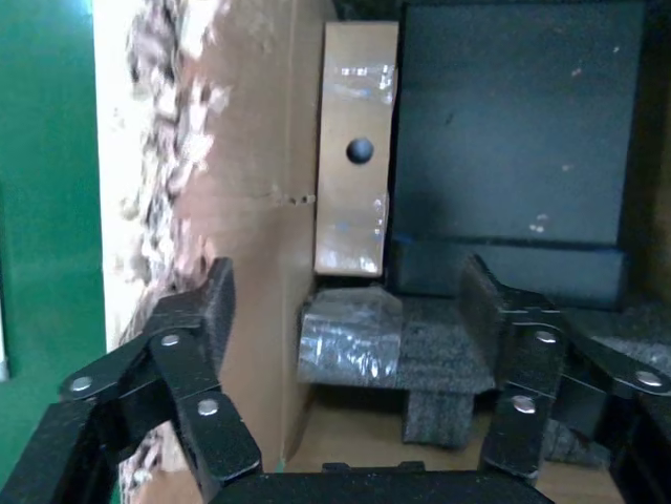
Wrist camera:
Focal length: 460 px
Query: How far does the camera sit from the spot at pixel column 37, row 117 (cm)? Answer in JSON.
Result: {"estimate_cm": 35.6}
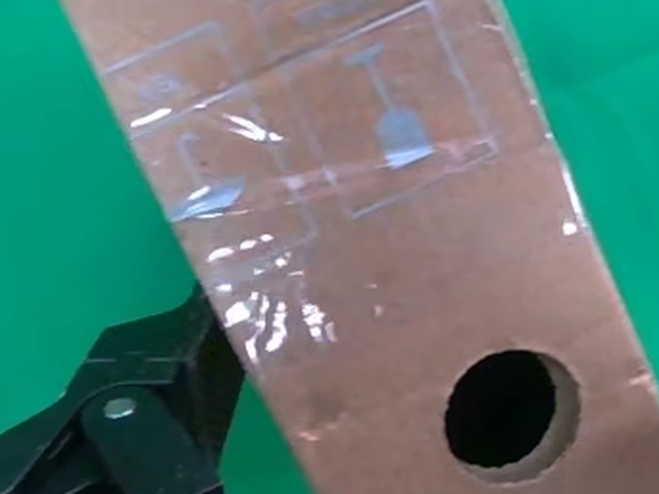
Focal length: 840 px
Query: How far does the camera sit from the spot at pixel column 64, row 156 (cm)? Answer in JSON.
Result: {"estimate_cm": 30.8}
